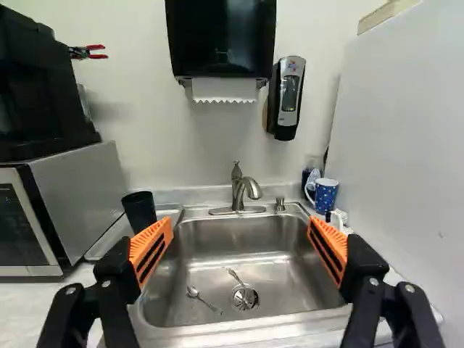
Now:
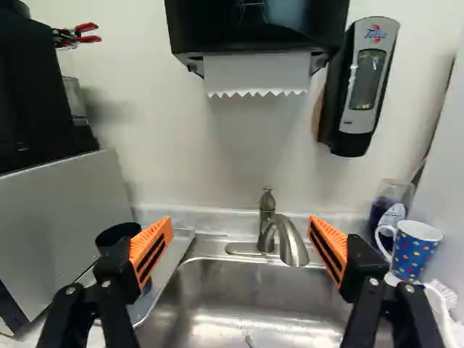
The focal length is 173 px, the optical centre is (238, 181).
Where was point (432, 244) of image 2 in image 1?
[332, 188]
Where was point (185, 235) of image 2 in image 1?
[175, 208]
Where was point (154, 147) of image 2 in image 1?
[145, 139]
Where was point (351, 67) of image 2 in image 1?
[281, 85]
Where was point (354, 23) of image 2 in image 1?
[280, 59]
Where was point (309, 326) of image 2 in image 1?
[269, 255]
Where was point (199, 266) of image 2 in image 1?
[191, 225]
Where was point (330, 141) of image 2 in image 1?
[273, 131]
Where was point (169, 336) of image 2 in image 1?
[174, 272]
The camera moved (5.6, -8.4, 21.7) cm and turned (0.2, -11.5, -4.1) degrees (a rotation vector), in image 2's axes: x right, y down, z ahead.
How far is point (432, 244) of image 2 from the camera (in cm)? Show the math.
Match in image 1: (332, 188)
Lens distortion: too large to triangulate
Depth ≈ 38.3 cm
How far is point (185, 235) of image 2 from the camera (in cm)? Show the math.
Match in image 1: (175, 208)
Lens distortion: small
With the camera's turn undone = (175, 208) rotated by (-0.2, 11.5, 4.1) degrees = (210, 204)
Disparity in y = 204 − 235 = -31 px
Pixels from centre = 204 − 181 = 23 px
Depth = (focal length × move down − pixels from centre × move ahead) / disparity = (173 × (-8.4) − 23 × 21.7) / (-31) = (-1453.2 − 499.1) / (-31) = -1952.3 / (-31) = 63.0 cm
